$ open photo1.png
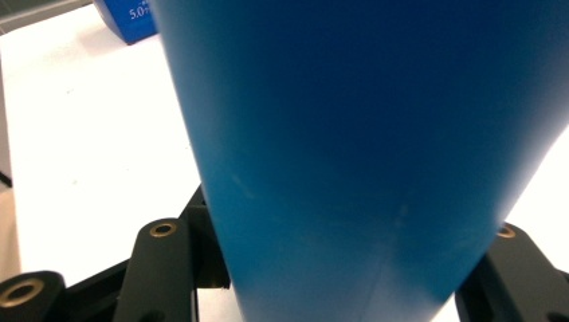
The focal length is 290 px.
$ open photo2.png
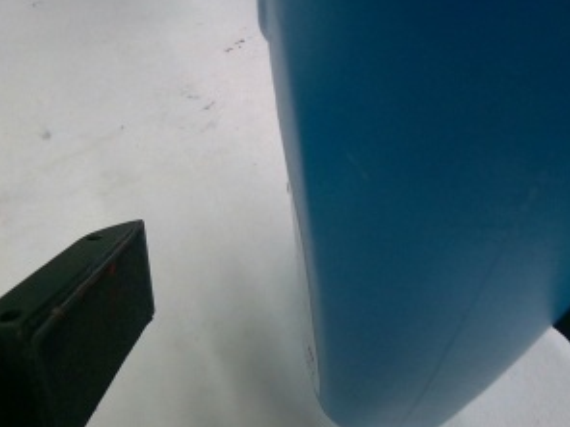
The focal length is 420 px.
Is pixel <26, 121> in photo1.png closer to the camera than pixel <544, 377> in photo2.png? no
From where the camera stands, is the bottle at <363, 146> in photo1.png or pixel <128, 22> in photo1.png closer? the bottle at <363, 146> in photo1.png
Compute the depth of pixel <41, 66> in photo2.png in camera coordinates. about 26.9 centimeters
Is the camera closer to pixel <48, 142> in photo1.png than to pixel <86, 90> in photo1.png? yes
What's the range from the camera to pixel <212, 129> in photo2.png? about 22.4 centimeters
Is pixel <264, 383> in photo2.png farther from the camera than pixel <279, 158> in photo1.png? yes
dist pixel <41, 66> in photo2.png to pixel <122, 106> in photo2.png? about 7.4 centimeters
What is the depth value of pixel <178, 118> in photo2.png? about 23.2 centimeters
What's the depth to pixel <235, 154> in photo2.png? about 21.3 centimeters
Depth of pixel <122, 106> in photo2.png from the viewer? about 24.0 centimeters
